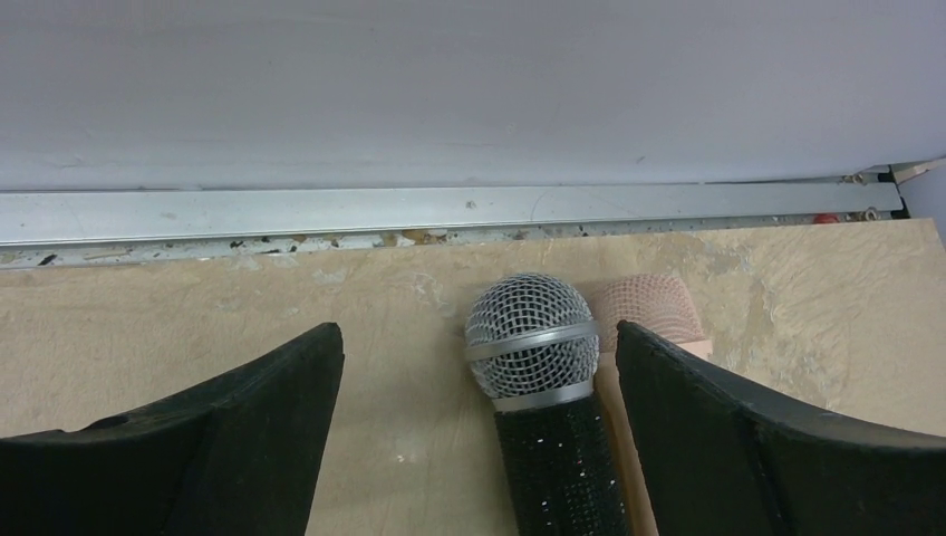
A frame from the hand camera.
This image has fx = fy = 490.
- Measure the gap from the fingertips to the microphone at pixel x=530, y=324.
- The microphone at pixel x=530, y=324 sits 2.8 centimetres from the gripper's fingertips.
